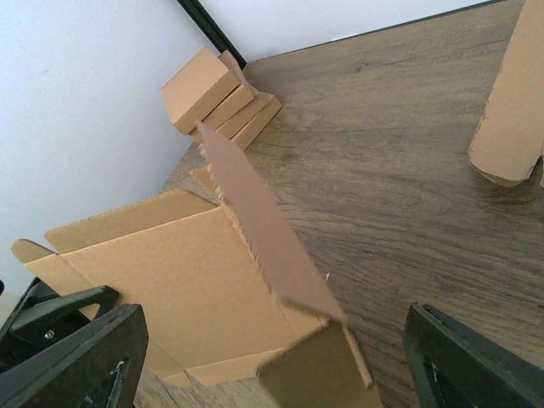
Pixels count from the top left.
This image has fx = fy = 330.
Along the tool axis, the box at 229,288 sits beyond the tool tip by 14 cm.
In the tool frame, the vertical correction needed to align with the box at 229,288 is 10 cm down.
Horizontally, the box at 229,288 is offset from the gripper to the left.
